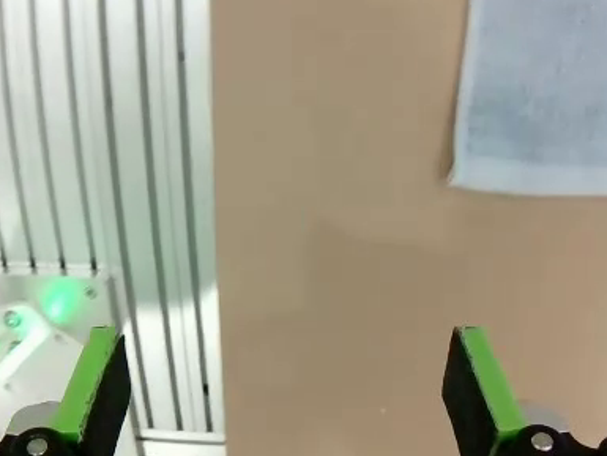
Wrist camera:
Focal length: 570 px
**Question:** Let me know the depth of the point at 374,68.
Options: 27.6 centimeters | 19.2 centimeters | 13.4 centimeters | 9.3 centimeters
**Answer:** 27.6 centimeters

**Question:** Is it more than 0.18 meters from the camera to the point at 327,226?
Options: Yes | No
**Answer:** Yes

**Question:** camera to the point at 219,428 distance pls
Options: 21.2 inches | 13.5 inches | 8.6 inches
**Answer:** 21.2 inches

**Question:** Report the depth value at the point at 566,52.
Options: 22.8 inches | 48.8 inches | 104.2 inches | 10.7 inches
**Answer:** 10.7 inches

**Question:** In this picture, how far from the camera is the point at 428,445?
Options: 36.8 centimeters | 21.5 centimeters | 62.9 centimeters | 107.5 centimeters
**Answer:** 36.8 centimeters

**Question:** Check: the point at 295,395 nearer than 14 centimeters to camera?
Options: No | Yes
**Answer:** No

